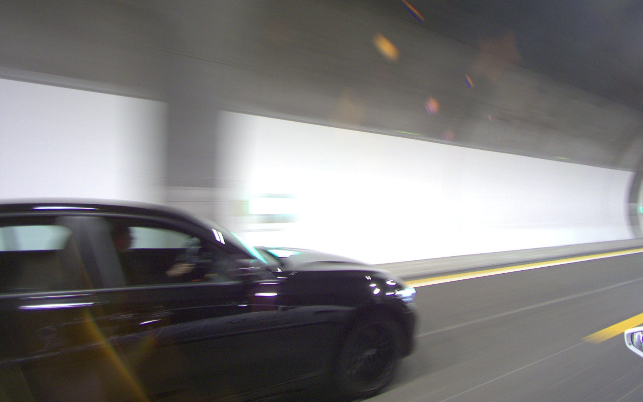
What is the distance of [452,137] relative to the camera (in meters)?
9.05

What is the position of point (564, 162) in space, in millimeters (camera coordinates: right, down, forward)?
(9020, -1458, 12344)

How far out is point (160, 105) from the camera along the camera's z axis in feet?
18.1

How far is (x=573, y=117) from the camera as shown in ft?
36.6

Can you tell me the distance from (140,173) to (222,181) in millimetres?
1361

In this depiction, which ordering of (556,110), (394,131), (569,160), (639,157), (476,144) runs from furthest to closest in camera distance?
(639,157)
(569,160)
(556,110)
(476,144)
(394,131)

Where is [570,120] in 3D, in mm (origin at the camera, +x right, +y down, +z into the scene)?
(8352, -2695, 11187)

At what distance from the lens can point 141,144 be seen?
217 inches

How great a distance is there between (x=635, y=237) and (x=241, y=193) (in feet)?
59.4

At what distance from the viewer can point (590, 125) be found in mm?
11882

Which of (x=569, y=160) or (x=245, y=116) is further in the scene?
(x=569, y=160)

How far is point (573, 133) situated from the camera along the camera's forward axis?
11.7m

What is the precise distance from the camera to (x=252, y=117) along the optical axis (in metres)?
6.26

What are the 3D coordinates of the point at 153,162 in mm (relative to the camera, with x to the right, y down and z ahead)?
(-2916, -666, 5631)

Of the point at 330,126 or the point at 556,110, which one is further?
the point at 556,110

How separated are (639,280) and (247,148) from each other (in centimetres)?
824

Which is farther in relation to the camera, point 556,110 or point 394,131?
point 556,110

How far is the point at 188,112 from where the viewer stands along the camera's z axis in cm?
570

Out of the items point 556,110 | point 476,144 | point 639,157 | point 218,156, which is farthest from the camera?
point 639,157

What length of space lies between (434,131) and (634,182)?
560 inches

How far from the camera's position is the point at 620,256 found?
982cm

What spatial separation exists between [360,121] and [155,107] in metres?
4.15

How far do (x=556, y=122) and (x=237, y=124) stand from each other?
1048 cm
